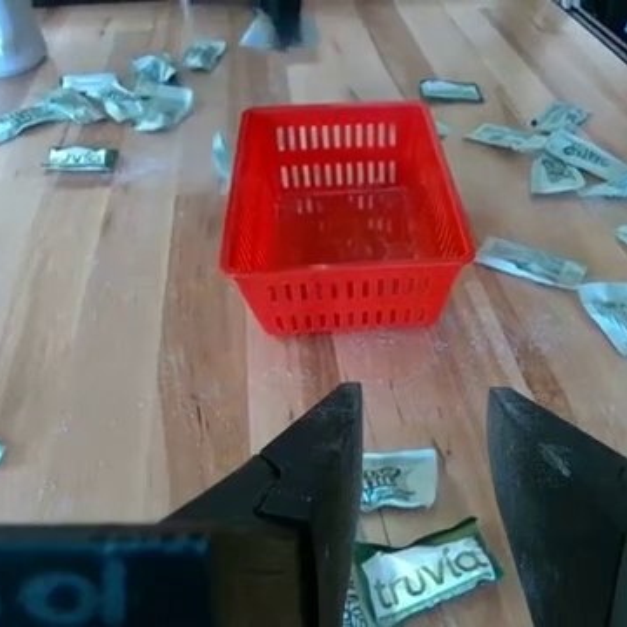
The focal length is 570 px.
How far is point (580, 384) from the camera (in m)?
0.273
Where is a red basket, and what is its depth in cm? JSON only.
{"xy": [352, 201], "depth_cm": 37.1}
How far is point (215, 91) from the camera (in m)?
0.485
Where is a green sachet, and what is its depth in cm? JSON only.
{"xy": [410, 577], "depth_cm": 20.4}
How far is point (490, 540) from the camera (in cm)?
22.1
